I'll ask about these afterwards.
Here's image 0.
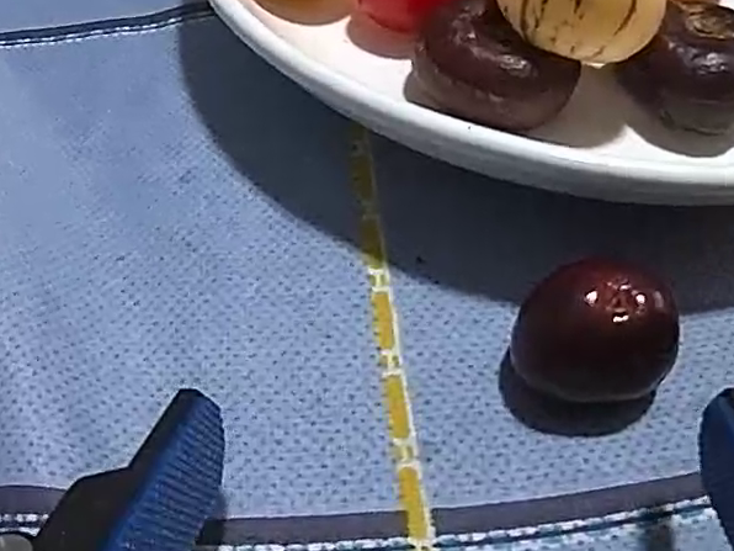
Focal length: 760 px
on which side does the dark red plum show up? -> Right
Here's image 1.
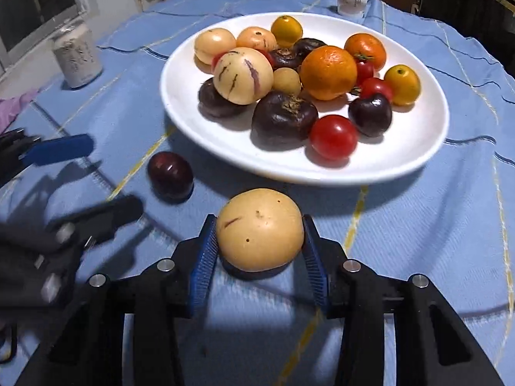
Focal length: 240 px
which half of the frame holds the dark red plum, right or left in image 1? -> Left
